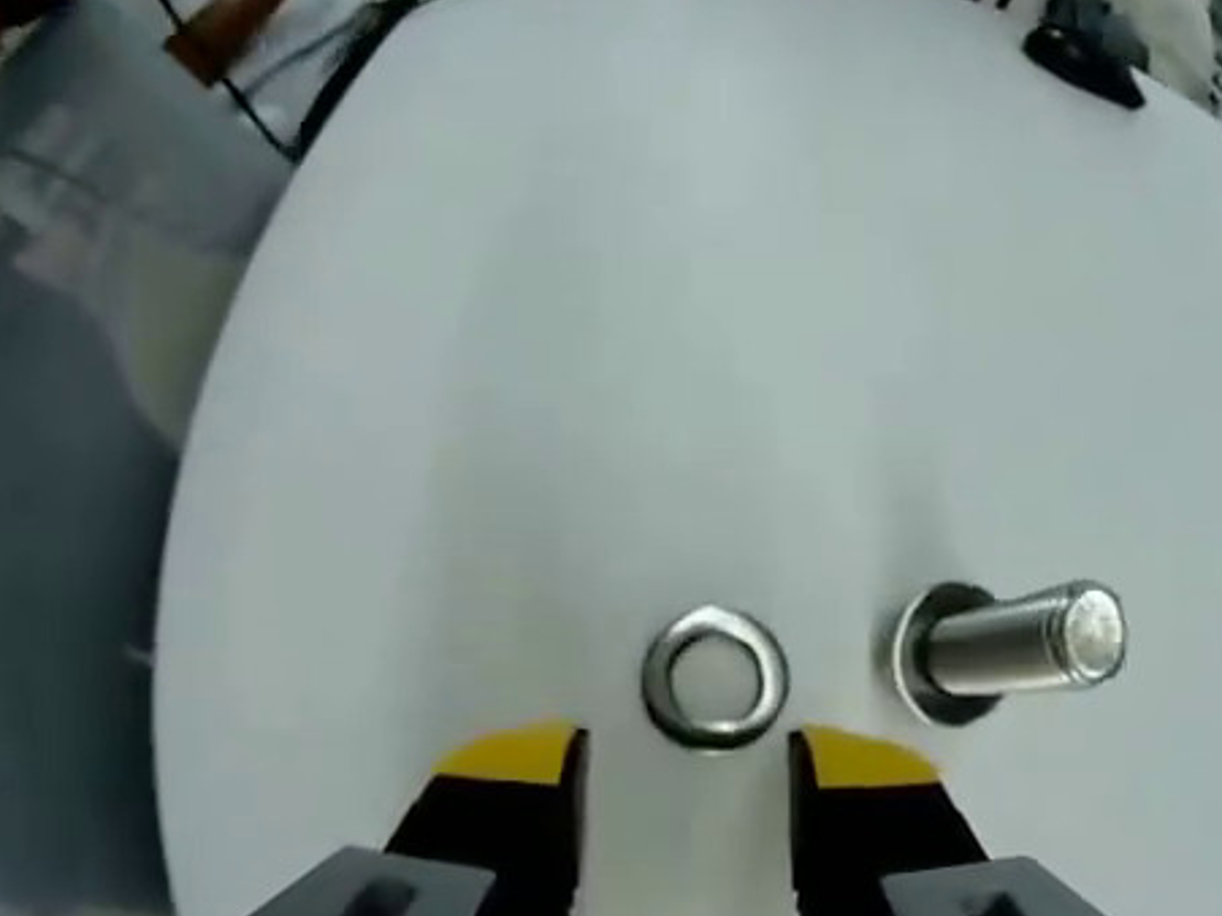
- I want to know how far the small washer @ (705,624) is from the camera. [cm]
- 13.8 cm
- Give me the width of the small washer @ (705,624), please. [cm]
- 3.5 cm
